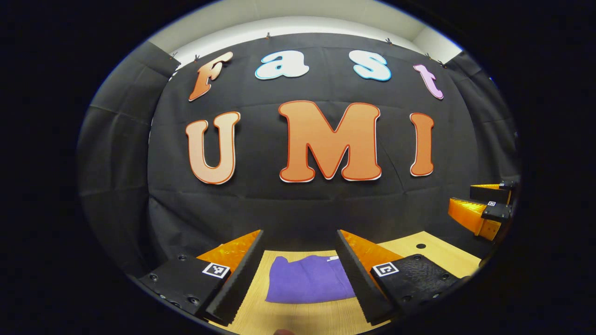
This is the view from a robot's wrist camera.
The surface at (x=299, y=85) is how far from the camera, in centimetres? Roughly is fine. Around 47 centimetres.
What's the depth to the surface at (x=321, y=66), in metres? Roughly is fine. That's 0.45 metres.
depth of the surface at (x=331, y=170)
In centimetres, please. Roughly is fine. It's 49 centimetres away.
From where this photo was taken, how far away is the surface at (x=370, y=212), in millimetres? I'd say 483 millimetres.
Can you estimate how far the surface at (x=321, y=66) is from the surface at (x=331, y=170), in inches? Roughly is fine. They're about 19 inches apart.
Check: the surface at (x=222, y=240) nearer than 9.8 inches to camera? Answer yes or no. no
